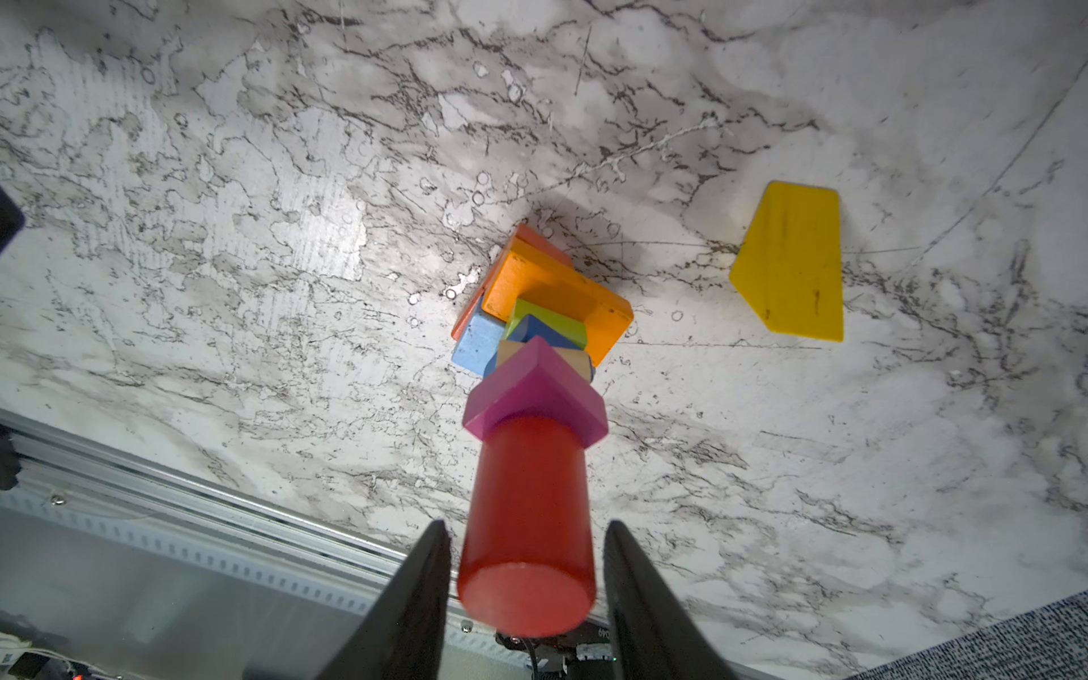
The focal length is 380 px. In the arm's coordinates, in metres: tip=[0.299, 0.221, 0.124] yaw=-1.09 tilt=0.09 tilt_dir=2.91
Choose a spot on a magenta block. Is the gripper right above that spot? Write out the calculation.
Magenta block: at (533, 389)
Going straight down, the gripper lands at: (538, 312)
Error right in the picture ≈ 0.000 m
Error up in the picture ≈ 0.028 m (measured in the arm's xy plane; from this camera angle, the point appears below the landing spot)
Picture right, in the arm's axes = (cos(yaw), sin(yaw)) = (cos(-1.09), sin(-1.09)) = (0.462, -0.887)
Picture up, in the arm's axes = (-sin(yaw), cos(yaw)) = (0.887, 0.462)
Move = error right × picture right + error up × picture up = 0.000 × (0.462, -0.887) + 0.028 × (0.887, 0.462) = (0.025, 0.013) m
Target = tip + move = (0.299, 0.221) + (0.025, 0.013) = (0.324, 0.234) m
Distance to move = √(0.025² + 0.013²) = 0.028 m
Lined up (within 0.02 m)? 0.028 ≥ 0.02, so no
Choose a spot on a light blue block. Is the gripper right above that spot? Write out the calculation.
Light blue block: at (477, 345)
Going straight down, the gripper lands at: (538, 312)
Error right in the picture ≈ -0.026 m
Error up in the picture ≈ 0.000 m
Picture right, in the arm's axes = (cos(yaw), sin(yaw)) = (cos(-1.09), sin(-1.09)) = (0.462, -0.887)
Picture up, in the arm's axes = (-sin(yaw), cos(yaw)) = (0.887, 0.462)
Move = error right × picture right + error up × picture up = -0.026 × (0.462, -0.887) + 0.000 × (0.887, 0.462) = (-0.012, 0.023) m
Target = tip + move = (0.299, 0.221) + (-0.012, 0.023) = (0.287, 0.244) m
Distance to move = √((-0.012)² + 0.023²) = 0.026 m
Lined up (within 0.02 m)? 0.026 ≥ 0.02, so no
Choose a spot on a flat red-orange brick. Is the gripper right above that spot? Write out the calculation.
Flat red-orange brick: at (539, 240)
Going straight down, the gripper lands at: (538, 312)
Error right in the picture ≈ -0.001 m
Error up in the picture ≈ 0.038 m
Picture right, in the arm's axes = (cos(yaw), sin(yaw)) = (cos(-1.09), sin(-1.09)) = (0.462, -0.887)
Picture up, in the arm's axes = (-sin(yaw), cos(yaw)) = (0.887, 0.462)
Move = error right × picture right + error up × picture up = -0.001 × (0.462, -0.887) + 0.038 × (0.887, 0.462) = (0.033, 0.018) m
Target = tip + move = (0.299, 0.221) + (0.033, 0.018) = (0.332, 0.239) m
Distance to move = √(0.033² + 0.018²) = 0.038 m
Lined up (within 0.02 m)? 0.038 ≥ 0.02, so no
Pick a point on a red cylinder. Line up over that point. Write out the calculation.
Red cylinder: at (527, 530)
Going straight down, the gripper lands at: (538, 312)
Error right in the picture ≈ 0.001 m
Error up in the picture ≈ 0.023 m (measured in the arm's xy plane; from this camera angle, the point appears below the landing spot)
Picture right, in the arm's axes = (cos(yaw), sin(yaw)) = (cos(-1.09), sin(-1.09)) = (0.462, -0.887)
Picture up, in the arm's axes = (-sin(yaw), cos(yaw)) = (0.887, 0.462)
Move = error right × picture right + error up × picture up = 0.001 × (0.462, -0.887) + 0.023 × (0.887, 0.462) = (0.021, 0.010) m
Target = tip + move = (0.299, 0.221) + (0.021, 0.010) = (0.320, 0.231) m
Distance to move = √(0.021² + 0.010²) = 0.023 m
Lined up already (within 0.02 m)? 0.023 ≥ 0.02, so no
